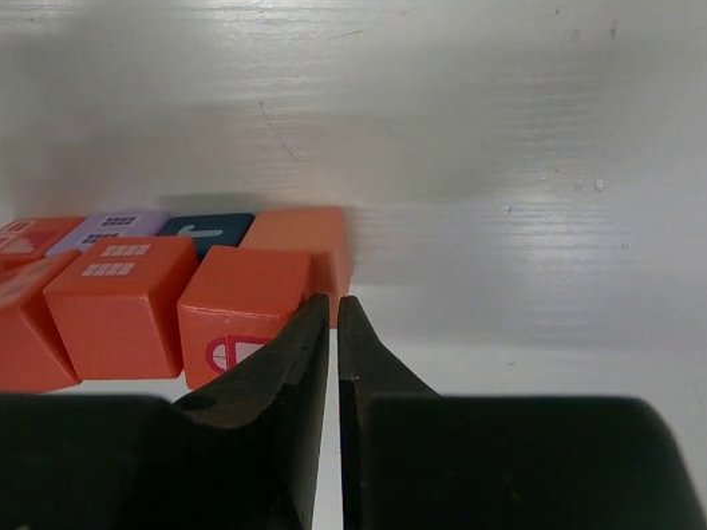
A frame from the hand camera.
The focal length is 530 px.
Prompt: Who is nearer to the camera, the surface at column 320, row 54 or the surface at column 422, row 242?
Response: surface at column 320, row 54

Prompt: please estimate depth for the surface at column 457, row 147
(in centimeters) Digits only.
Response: 16.3

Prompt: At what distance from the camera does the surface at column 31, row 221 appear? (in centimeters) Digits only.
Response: 18.5

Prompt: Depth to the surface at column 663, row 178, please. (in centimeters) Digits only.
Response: 16.2

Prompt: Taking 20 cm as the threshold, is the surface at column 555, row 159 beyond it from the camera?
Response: nope

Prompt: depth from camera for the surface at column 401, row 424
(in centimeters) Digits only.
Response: 3.3

